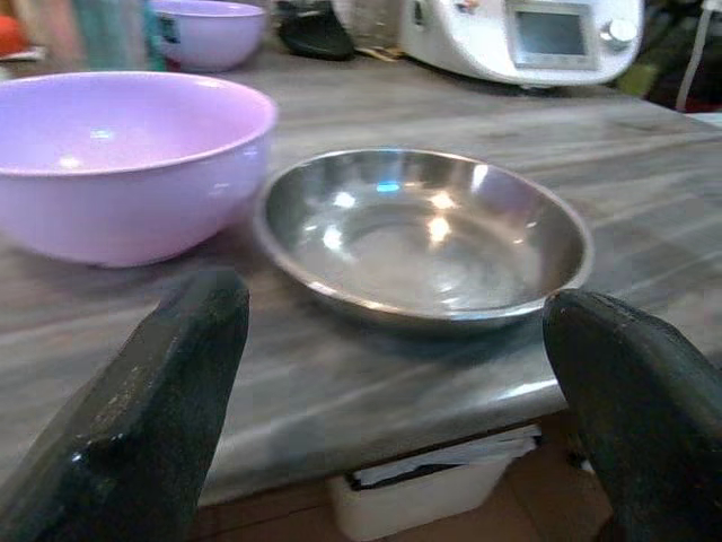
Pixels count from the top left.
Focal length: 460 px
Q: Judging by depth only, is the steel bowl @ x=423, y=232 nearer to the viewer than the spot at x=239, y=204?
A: no
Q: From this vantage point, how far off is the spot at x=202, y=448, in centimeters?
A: 7.6 centimeters
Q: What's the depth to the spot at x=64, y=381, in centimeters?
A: 15.6 centimeters
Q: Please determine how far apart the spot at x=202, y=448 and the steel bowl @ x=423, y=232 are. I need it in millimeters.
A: 189 millimeters
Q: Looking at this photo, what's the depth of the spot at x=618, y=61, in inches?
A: 22.1 inches
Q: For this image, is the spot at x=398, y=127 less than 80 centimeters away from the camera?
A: yes
